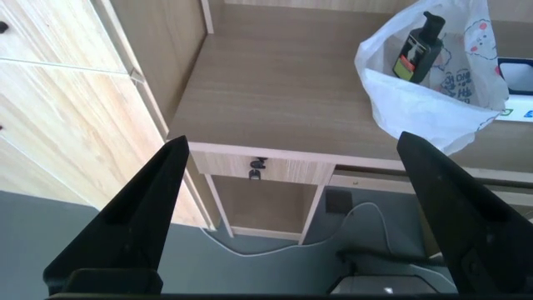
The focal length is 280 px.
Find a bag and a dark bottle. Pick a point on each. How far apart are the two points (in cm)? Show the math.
Bag: at (443, 108), depth ≈ 42.9 cm
Dark bottle: at (422, 46), depth ≈ 51.3 cm
Gap across the image ≈ 13.3 cm
Depth gap = 51.3 − 42.9 = 8.4 cm
Total distance = √(gap across the image² + depth gap²) = √(13.3² + 8.4²) = 15.7 cm
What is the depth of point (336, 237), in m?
1.115
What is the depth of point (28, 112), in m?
0.586
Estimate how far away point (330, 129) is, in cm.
51.9
